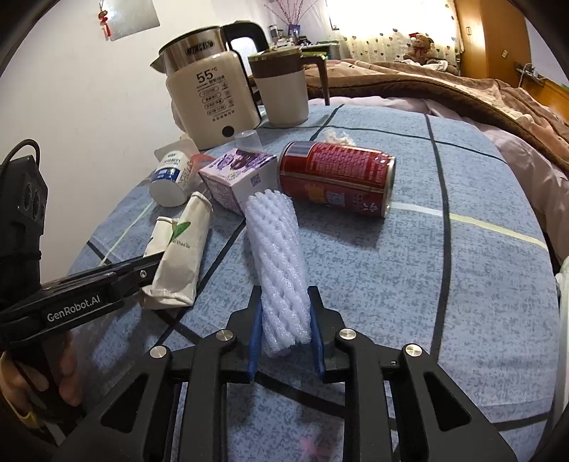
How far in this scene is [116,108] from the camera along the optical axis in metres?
0.742

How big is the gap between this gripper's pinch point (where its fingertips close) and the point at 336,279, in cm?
3.5

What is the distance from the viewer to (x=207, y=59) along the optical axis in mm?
236

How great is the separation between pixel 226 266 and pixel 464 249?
0.589ft

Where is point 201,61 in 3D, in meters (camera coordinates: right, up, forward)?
(-0.124, 0.271, 0.234)

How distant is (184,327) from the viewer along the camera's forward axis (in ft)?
0.432

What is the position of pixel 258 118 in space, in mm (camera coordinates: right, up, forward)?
(-46, 226, 364)

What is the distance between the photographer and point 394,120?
0.271 m

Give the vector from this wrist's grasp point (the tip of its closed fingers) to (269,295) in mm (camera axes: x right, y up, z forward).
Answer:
(-8, 9, -24)

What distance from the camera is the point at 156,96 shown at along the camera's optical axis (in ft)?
3.085

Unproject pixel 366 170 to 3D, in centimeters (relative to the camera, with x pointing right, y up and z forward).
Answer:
(5.5, 4.5, 13.1)

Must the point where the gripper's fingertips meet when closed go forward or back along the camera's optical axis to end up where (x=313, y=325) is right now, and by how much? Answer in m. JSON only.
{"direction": "back", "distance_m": 0.039}

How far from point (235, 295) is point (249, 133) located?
0.183 meters

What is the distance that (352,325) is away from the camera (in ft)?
0.368

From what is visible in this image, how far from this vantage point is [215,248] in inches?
6.90

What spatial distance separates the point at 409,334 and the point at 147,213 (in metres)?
0.299

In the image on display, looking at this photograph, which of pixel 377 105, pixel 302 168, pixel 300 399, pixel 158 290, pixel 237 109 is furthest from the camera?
pixel 377 105

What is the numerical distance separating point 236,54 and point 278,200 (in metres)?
0.319

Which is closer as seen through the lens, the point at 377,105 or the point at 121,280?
the point at 121,280

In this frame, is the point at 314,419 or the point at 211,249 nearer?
the point at 314,419

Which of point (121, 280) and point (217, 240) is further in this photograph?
point (217, 240)

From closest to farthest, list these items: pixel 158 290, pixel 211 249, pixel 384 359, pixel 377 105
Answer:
1. pixel 384 359
2. pixel 158 290
3. pixel 211 249
4. pixel 377 105

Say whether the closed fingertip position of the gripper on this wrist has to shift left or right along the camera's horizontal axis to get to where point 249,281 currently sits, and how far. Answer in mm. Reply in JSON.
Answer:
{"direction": "left", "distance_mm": 24}

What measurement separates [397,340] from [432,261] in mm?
61

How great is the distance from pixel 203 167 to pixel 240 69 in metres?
0.225

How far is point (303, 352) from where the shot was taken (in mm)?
108

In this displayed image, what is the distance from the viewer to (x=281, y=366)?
4.15 inches
